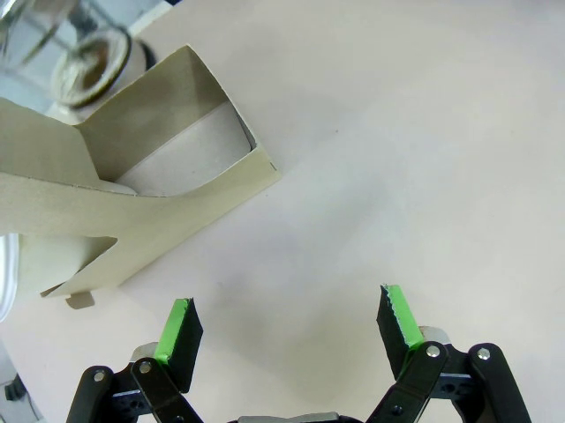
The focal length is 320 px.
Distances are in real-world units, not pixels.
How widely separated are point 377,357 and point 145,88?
255 mm

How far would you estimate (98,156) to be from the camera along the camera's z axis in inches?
8.54

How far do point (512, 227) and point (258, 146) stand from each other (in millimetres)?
213

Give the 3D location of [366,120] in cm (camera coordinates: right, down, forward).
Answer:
(6.7, -7.6, 24.1)

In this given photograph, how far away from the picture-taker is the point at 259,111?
0.255 meters

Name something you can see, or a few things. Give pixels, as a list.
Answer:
- pitcher (88, 70)

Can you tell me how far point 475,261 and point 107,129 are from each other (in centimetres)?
29.2

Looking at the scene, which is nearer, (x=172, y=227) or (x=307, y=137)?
(x=172, y=227)

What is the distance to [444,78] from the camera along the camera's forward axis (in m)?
0.234

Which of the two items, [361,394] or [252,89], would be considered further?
[252,89]

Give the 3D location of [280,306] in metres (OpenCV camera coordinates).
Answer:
(-0.002, 0.069, 0.240)

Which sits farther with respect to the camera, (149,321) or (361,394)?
(149,321)

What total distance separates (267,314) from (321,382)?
72mm

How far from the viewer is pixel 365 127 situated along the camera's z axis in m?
0.241

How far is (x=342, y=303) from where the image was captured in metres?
0.233

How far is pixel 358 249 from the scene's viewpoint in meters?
0.235

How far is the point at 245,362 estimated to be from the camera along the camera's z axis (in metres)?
0.240

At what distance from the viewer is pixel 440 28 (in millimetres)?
237
